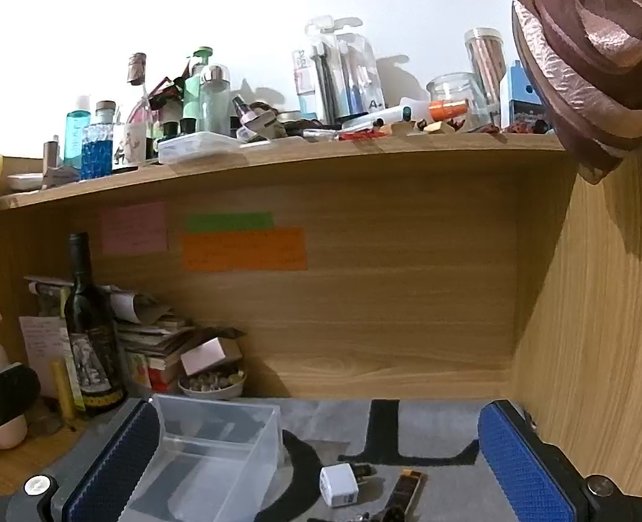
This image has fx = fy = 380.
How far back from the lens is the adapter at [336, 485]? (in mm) About 321 millimetres.
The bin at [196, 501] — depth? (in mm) About 322 millimetres.
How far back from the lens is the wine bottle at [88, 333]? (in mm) About 433 millimetres.
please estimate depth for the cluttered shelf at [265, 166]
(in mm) About 354 millimetres.
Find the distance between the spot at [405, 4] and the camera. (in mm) About 514 millimetres.
